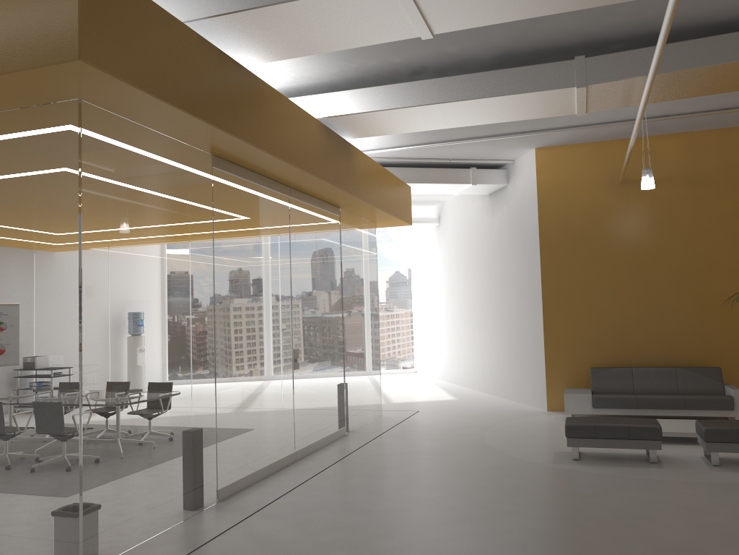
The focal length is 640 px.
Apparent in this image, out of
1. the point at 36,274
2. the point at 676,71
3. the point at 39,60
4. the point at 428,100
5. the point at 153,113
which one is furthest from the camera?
the point at 428,100

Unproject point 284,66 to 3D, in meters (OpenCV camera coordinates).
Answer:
(-0.95, -2.36, 7.15)

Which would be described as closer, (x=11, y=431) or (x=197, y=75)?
(x=11, y=431)

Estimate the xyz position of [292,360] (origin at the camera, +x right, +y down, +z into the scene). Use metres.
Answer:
(-0.92, 0.99, 7.65)

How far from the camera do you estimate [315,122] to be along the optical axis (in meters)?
7.34

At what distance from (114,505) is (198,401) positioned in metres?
1.25

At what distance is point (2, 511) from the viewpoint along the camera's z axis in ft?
14.9

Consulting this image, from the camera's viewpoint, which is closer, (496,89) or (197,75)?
(197,75)

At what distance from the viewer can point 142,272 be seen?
5.09 metres

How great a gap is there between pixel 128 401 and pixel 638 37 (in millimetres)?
6043

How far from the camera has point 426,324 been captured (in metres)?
17.6

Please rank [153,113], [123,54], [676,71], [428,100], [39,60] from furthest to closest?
[428,100]
[676,71]
[153,113]
[123,54]
[39,60]

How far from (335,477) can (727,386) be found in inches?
247

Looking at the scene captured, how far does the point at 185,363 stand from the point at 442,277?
1121 centimetres

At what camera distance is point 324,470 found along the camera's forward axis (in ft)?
23.4

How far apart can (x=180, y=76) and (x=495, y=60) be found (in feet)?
12.4

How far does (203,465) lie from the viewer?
18.9ft

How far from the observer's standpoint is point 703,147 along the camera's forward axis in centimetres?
1025

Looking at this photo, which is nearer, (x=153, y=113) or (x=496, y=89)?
(x=153, y=113)

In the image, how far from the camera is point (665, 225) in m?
10.4

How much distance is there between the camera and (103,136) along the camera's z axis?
4.74 metres

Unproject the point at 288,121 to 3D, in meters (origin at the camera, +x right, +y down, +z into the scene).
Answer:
(-0.84, -1.63, 6.66)

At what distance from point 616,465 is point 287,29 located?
18.1 ft
